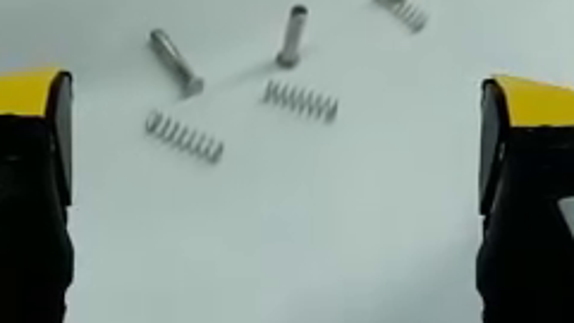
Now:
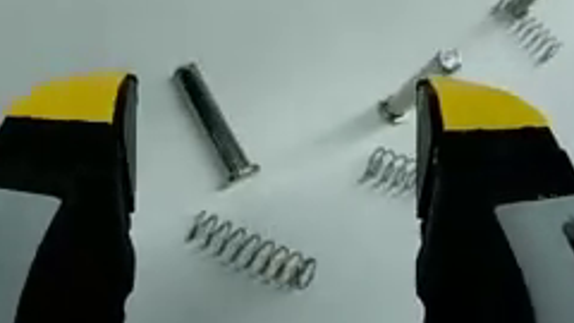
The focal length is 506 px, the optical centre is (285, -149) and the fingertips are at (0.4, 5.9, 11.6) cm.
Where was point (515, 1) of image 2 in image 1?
out of view
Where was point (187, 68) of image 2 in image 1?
[156, 32]
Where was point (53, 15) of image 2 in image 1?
[72, 13]
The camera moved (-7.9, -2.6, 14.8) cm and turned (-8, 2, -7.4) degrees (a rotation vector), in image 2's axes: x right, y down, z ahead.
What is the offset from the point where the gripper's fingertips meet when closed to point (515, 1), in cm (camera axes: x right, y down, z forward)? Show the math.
Match in image 1: out of view, so can't triangulate
Depth ≈ 28.9 cm
Right of the camera ≈ 14.6 cm
Down from the camera ≈ 9.6 cm
From the fingertips = (right, down, depth) - fingertips = (14.6, 9.6, 28.9) - (0.4, 5.9, 11.6) = (14.2, 3.7, 17.3) cm
Between the fingers? no
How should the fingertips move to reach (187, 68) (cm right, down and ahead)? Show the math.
Match in image 1: (156, 32)
Lens distortion: significant, but it mostly cancels in the depth
With the camera's turn undone = (156, 32) rotated by (8, -2, 7.4) degrees = (125, -61)
Shift in y = -61 - 68 = -129 px
Pixels from centre = -61 - (-149) = 88 px
Depth = (focal length · move down - pixels from centre · move ahead) / shift = (506 · (-2.6) - 88 · 14.8) / (-129) = (-1315.6 - 1302.4) / (-129) = -2618 / (-129) = 20.3 cm
Right of the camera ≈ -4.3 cm
Down from the camera ≈ 9.4 cm
From the fingertips = (right, down, depth) - fingertips = (-4.3, 9.4, 20.3) - (0.4, 5.9, 11.6) = (-4.7, 3.5, 8.7) cm
Between the fingers? no
